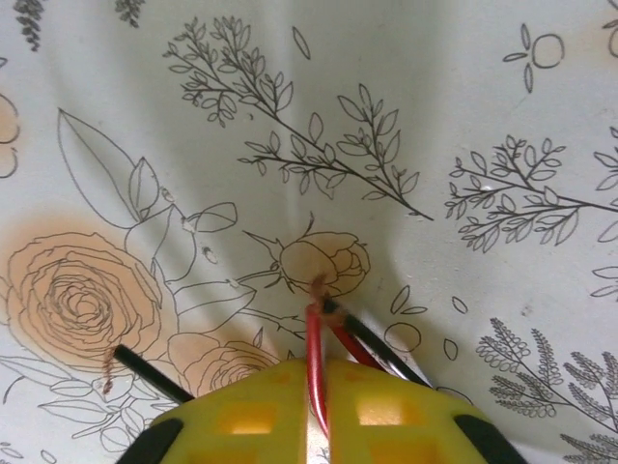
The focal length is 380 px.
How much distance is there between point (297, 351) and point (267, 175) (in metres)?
0.04

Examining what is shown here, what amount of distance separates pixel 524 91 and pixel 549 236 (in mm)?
30

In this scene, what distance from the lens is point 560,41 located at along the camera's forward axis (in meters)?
0.07

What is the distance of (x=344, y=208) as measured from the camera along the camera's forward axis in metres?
0.08

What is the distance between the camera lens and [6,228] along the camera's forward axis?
81 millimetres

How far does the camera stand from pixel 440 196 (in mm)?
76

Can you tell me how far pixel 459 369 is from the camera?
0.09 meters

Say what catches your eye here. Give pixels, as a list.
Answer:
- red cable (312, 348)

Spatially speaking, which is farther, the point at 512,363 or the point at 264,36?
the point at 512,363

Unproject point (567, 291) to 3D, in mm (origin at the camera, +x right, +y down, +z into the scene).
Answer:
(56, 13, 82)

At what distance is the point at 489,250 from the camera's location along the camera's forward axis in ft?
0.26

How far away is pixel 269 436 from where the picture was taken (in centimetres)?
6.1

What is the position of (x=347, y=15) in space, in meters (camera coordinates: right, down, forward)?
(0.006, -0.038, 0.065)

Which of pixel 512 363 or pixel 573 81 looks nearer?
pixel 573 81

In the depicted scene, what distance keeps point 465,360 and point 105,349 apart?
88 millimetres

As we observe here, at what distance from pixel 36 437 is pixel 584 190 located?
0.15 m

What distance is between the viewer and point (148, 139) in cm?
7.4
